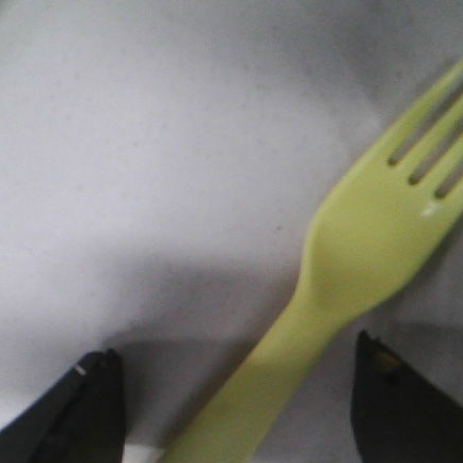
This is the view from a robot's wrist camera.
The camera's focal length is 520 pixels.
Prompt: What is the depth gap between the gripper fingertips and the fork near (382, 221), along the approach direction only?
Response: Looks like 1.1 cm.

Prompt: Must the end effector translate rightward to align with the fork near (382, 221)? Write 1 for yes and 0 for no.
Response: 1

